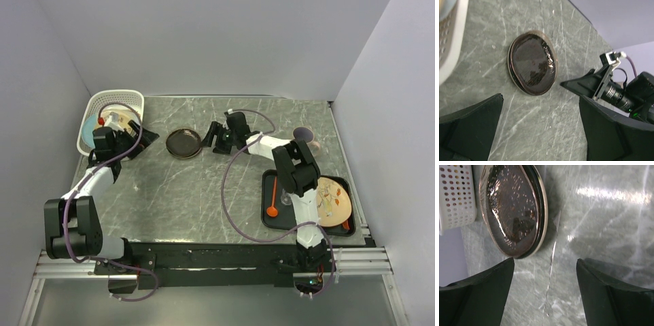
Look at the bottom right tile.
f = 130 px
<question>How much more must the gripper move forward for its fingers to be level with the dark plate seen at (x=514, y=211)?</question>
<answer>3.4 inches</answer>
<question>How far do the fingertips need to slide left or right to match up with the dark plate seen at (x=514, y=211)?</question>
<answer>left: 1.9 inches</answer>
